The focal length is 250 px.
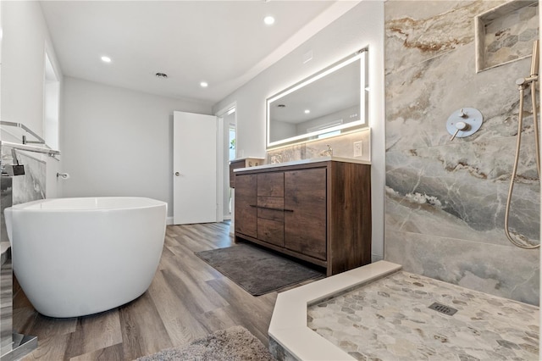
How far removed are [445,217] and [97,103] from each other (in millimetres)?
4858

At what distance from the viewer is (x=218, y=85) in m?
4.09

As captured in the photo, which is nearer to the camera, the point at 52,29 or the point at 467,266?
the point at 467,266

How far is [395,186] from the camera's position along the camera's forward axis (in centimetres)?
191

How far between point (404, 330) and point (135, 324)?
1.31 metres

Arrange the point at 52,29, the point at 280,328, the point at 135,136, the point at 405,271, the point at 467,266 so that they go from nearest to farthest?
1. the point at 280,328
2. the point at 467,266
3. the point at 405,271
4. the point at 52,29
5. the point at 135,136

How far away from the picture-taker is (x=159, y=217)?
5.13 ft

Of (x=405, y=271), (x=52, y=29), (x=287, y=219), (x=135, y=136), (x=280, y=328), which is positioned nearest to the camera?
(x=280, y=328)

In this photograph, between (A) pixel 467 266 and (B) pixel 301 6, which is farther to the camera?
(B) pixel 301 6

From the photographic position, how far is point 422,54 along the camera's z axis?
178 cm

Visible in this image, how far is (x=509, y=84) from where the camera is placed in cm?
139

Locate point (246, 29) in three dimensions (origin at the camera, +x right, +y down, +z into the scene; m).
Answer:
(-0.26, -1.64, 2.66)

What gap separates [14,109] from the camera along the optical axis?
1.77 meters

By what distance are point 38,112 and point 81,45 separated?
107 cm

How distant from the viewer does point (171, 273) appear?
201 centimetres

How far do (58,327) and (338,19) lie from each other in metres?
3.11

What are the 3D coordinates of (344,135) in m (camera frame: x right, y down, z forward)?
(0.70, -0.43, 2.34)

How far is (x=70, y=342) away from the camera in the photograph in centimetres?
112

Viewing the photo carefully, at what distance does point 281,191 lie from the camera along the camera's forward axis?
2.29 meters

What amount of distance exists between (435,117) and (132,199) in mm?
2687

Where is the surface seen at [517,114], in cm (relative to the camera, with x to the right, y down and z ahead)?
(136, -36, 135)

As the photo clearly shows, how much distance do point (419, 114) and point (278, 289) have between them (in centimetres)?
161

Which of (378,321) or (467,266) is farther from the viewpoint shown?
(467,266)
